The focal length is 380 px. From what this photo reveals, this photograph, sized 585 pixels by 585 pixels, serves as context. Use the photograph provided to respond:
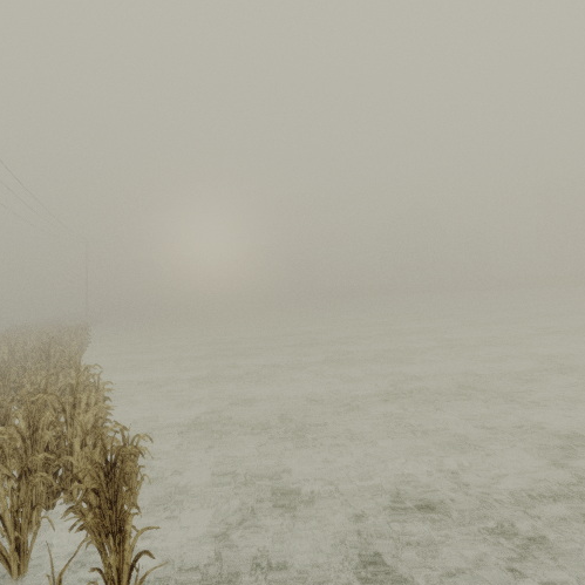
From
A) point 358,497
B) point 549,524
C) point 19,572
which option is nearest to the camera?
point 19,572

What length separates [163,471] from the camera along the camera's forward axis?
6846mm

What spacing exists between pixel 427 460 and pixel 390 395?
12.4ft

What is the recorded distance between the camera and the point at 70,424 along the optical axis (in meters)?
5.89

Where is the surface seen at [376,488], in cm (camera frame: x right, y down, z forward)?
(127, 299, 589)

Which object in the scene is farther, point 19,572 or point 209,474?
point 209,474

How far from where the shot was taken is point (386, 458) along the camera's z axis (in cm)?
682

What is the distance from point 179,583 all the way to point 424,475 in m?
3.91

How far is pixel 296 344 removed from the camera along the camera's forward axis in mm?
20699

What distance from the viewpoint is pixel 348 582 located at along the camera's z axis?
411cm

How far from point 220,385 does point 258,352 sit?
6122 millimetres

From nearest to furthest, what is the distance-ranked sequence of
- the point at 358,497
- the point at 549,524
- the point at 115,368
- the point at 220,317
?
the point at 549,524, the point at 358,497, the point at 115,368, the point at 220,317

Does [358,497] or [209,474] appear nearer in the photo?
[358,497]

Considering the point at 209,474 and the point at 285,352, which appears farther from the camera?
the point at 285,352

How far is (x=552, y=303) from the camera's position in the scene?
3324cm
